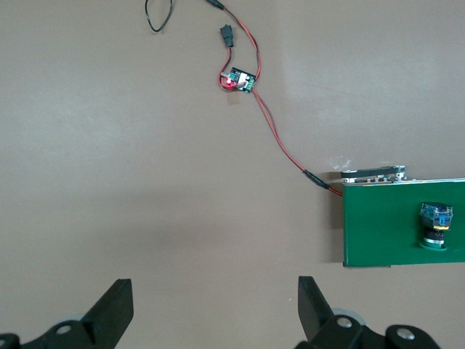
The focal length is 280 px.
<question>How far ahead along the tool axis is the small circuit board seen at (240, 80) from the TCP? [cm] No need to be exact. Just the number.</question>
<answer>39</answer>
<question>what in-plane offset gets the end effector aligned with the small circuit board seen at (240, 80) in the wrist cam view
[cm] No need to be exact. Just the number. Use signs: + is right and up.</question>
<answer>[+2, +21]</answer>
